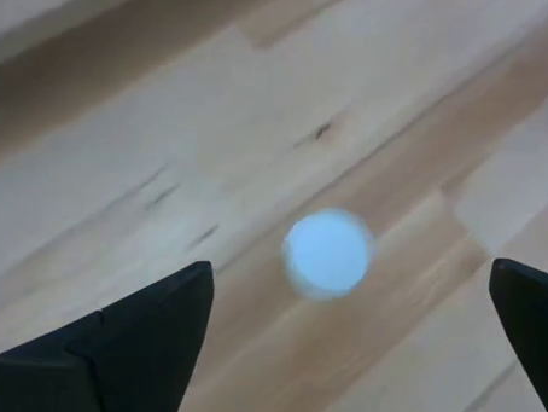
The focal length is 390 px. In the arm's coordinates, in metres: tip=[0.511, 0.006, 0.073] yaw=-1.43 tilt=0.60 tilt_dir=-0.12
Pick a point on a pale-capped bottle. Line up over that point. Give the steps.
Pale-capped bottle: pixel (327, 254)
Spot straight below the gripper: (341, 280)
Offset right in the picture ≈ -0.004 m
Offset up in the picture ≈ 0.008 m
Picture right, in the arm's axes = (cos(yaw), sin(yaw)) = (cos(-1.43), sin(-1.43)) = (0.140, -0.990)
Picture up, in the arm's axes = (-sin(yaw), cos(yaw)) = (0.990, 0.140)
Move = offset right · picture right + offset up · picture up = -0.004 · (0.140, -0.990) + 0.008 · (0.990, 0.140) = (0.007, 0.005) m
New position = tip + move = (0.511, 0.006) + (0.007, 0.005) = (0.518, 0.011) m
Distance to move = √(0.007² + 0.005²) = 0.009 m
Lined up to begin with (within 0.02 m)? 0.009 < 0.02, so yes
